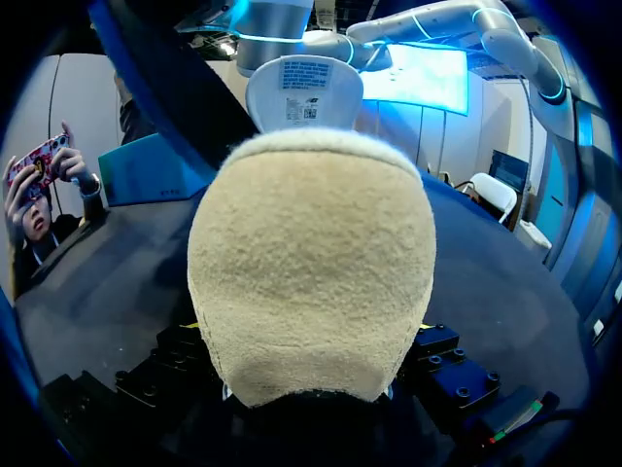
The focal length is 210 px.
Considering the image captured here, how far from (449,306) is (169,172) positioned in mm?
457

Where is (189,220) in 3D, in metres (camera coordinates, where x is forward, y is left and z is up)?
(0.267, 0.178, 0.026)

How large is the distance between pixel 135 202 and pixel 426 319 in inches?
21.61

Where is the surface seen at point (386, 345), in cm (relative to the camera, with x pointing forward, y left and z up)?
(4.9, -2.1, -3.0)

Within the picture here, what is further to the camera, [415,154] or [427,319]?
[415,154]

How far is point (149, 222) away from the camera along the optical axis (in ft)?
0.861

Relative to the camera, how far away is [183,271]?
0.566 ft

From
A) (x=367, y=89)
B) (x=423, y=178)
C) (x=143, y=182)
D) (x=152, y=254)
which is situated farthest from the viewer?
(x=367, y=89)

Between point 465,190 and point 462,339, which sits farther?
point 465,190

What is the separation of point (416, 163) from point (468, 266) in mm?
2120

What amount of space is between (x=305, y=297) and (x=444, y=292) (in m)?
0.170

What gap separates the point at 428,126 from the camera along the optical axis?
5.447 feet

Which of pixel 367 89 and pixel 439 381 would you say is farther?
pixel 367 89

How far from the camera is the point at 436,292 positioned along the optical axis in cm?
15.6

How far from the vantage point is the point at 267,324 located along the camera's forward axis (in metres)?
0.046

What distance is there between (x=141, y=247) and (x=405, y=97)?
6.554 ft

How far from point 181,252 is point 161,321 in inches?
3.83

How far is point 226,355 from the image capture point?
0.162 feet

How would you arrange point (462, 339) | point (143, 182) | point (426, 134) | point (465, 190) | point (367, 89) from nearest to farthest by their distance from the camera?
point (462, 339), point (143, 182), point (465, 190), point (367, 89), point (426, 134)

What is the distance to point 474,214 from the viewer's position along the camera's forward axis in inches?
12.72

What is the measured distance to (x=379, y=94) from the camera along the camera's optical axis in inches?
58.50

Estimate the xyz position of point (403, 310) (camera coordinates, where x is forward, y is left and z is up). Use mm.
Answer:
(48, -25, -19)

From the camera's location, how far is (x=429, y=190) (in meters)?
0.432
